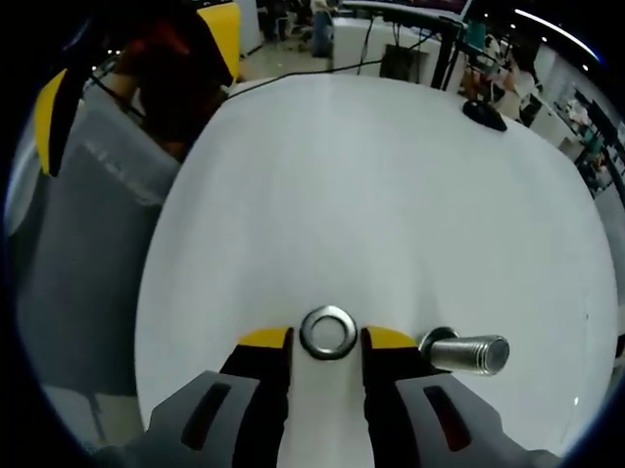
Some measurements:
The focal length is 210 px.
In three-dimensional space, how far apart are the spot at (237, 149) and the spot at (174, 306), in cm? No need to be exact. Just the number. 17
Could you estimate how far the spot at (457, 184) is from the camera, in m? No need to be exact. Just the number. 0.17
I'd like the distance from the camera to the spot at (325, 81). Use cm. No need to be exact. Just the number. 29
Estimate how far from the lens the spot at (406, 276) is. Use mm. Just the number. 135
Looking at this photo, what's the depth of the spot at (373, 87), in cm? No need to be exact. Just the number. 28
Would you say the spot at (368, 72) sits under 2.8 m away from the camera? yes
